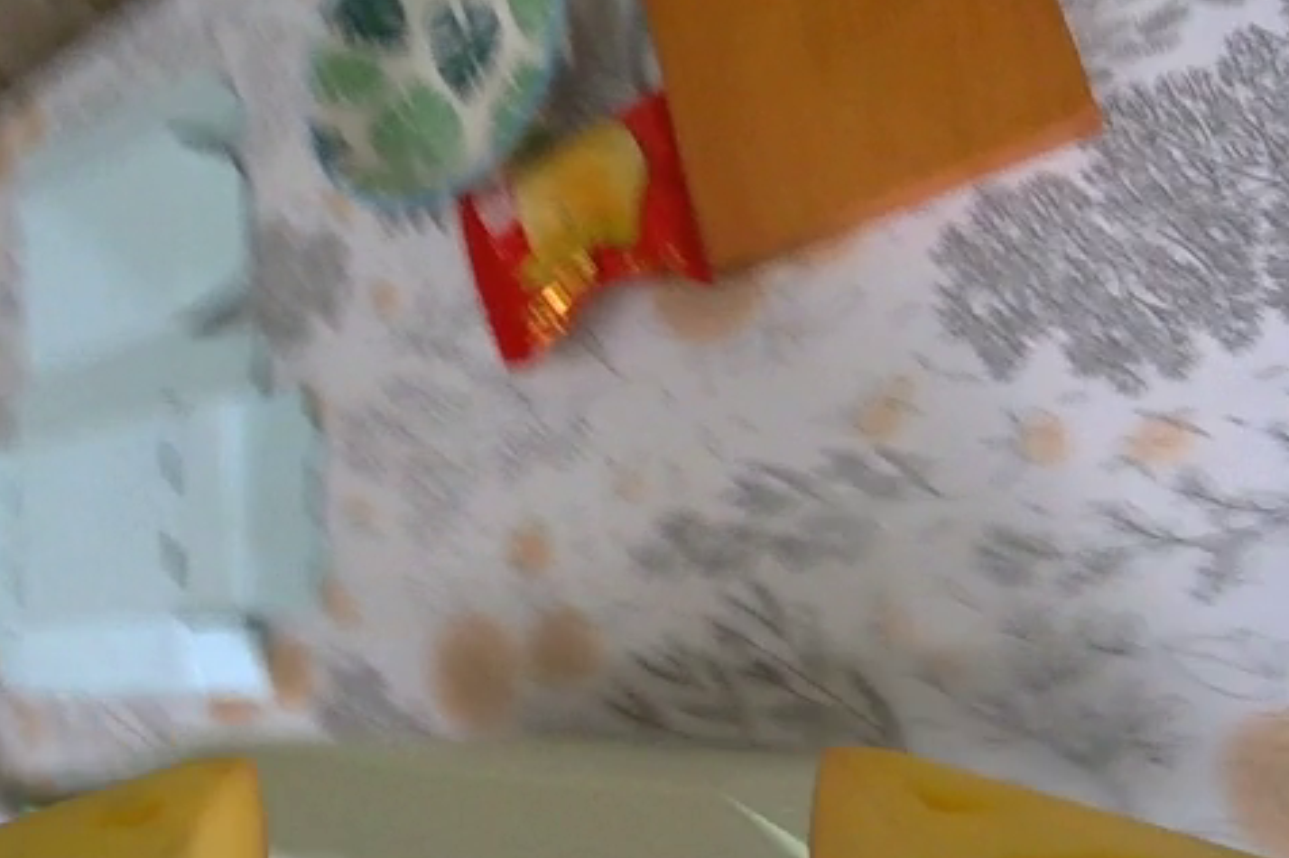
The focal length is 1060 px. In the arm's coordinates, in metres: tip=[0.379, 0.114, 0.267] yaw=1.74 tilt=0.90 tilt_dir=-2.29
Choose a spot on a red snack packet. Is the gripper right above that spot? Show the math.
Red snack packet: pixel (591, 212)
Where the gripper would land: (1100, 679)
Error right in the image ≈ -0.135 m
Error up in the image ≈ 0.158 m
Image right, in the arm's axes = (cos(yaw), sin(yaw)) = (cos(1.74), sin(1.74)) = (-0.168, 0.986)
Image up, in the arm's axes = (-sin(yaw), cos(yaw)) = (-0.986, -0.168)
Move = error right × image right + error up × image up = -0.135 × (-0.168, 0.986) + 0.158 × (-0.986, -0.168) = (-0.133, -0.160) m
New position = tip + move = (0.379, 0.114) + (-0.133, -0.160) = (0.246, -0.046) m
Length of the move = √((-0.133)² + (-0.160)²) = 0.208 m
Lined up (within 0.02 m)? 0.208 ≥ 0.02, so no
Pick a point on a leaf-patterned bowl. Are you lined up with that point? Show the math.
Leaf-patterned bowl: pixel (437, 55)
Where the gripper would land: (1100, 679)
Error right in the image ≈ -0.212 m
Error up in the image ≈ 0.250 m
Image right, in the arm's axes = (cos(yaw), sin(yaw)) = (cos(1.74), sin(1.74)) = (-0.168, 0.986)
Image up, in the arm's axes = (-sin(yaw), cos(yaw)) = (-0.986, -0.168)
Move = error right × image right + error up × image up = -0.212 × (-0.168, 0.986) + 0.250 × (-0.986, -0.168) = (-0.211, -0.251) m
New position = tip + move = (0.379, 0.114) + (-0.211, -0.251) = (0.168, -0.137) m
Length of the move = √((-0.211)² + (-0.251)²) = 0.328 m
Lined up (within 0.02 m)? 0.328 ≥ 0.02, so no
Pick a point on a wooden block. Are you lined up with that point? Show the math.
Wooden block: pixel (857, 74)
Where the gripper would land: (1100, 679)
Error right in the image ≈ -0.042 m
Error up in the image ≈ 0.182 m
Image right, in the arm's axes = (cos(yaw), sin(yaw)) = (cos(1.74), sin(1.74)) = (-0.168, 0.986)
Image up, in the arm's axes = (-sin(yaw), cos(yaw)) = (-0.986, -0.168)
Move = error right × image right + error up × image up = -0.042 × (-0.168, 0.986) + 0.182 × (-0.986, -0.168) = (-0.172, -0.072) m
New position = tip + move = (0.379, 0.114) + (-0.172, -0.072) = (0.207, 0.042) m
Length of the move = √((-0.172)² + (-0.072)²) = 0.186 m
Lined up (within 0.02 m)? 0.186 ≥ 0.02, so no
